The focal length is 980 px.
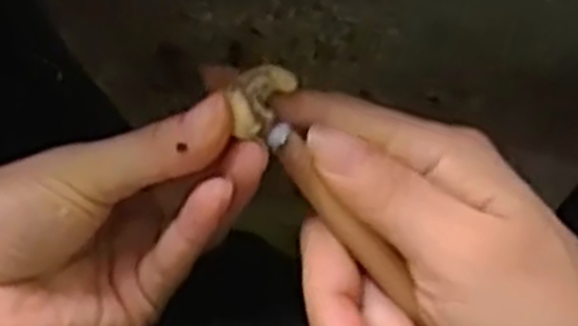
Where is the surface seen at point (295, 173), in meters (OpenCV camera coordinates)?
(0.002, 0.003, 0.309)

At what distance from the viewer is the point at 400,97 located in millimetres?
759

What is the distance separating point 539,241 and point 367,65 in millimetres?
487

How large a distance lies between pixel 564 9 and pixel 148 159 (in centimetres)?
52.2

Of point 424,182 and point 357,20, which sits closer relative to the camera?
point 424,182

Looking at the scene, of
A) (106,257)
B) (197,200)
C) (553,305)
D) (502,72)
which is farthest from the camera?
(502,72)

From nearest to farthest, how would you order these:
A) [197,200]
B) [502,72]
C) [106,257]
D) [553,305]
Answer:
[553,305]
[197,200]
[106,257]
[502,72]

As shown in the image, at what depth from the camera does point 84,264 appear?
332 millimetres

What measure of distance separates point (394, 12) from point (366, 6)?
0.88 inches

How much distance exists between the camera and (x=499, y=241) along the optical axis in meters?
0.284

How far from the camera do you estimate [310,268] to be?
31.4 centimetres

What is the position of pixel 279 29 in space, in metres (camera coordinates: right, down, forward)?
(-0.007, -0.104, 0.763)

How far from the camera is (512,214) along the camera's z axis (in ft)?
0.946

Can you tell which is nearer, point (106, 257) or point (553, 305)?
point (553, 305)

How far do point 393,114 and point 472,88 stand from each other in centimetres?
44.9

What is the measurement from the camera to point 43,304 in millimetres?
312

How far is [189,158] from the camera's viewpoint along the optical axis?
306 millimetres

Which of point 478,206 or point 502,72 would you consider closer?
point 478,206

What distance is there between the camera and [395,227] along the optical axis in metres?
0.295

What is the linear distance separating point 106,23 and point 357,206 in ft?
1.693

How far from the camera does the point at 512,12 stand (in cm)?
75.8

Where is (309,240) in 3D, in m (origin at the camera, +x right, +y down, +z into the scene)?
(0.007, 0.025, 0.318)
